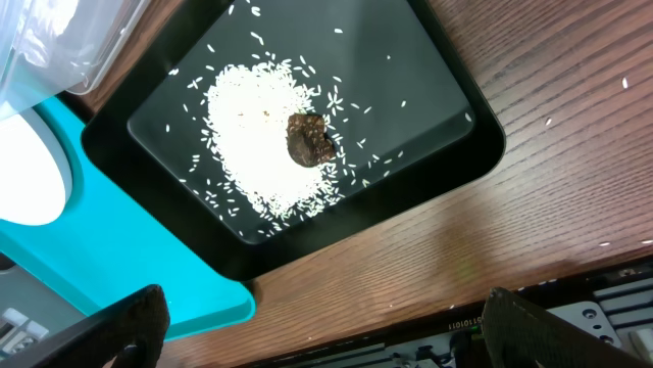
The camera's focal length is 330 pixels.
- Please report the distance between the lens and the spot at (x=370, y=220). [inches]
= 10.2
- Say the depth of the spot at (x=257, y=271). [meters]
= 0.318
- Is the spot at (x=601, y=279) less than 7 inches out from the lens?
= nope
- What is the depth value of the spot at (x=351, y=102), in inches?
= 9.4
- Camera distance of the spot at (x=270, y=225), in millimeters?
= 325
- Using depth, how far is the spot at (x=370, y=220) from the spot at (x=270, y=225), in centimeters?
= 11.0
